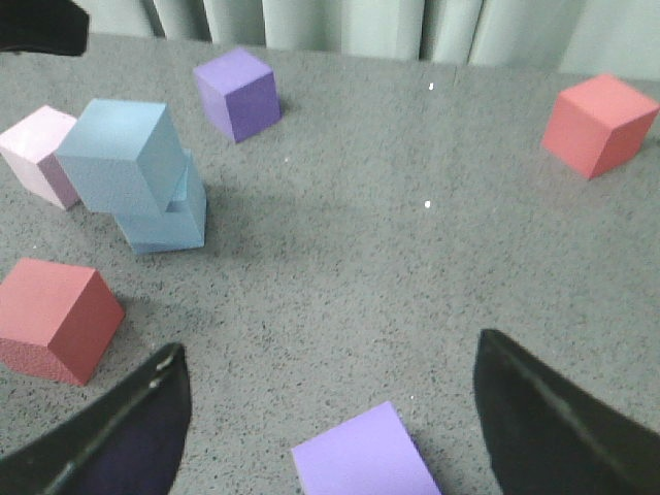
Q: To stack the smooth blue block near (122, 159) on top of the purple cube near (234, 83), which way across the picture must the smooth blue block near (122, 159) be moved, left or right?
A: Right
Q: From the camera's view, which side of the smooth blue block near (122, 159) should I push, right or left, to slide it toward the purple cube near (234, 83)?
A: Left
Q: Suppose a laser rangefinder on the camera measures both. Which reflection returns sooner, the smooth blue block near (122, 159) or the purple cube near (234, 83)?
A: The smooth blue block
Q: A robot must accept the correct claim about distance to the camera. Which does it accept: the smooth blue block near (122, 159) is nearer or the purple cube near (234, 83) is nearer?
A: The smooth blue block is nearer
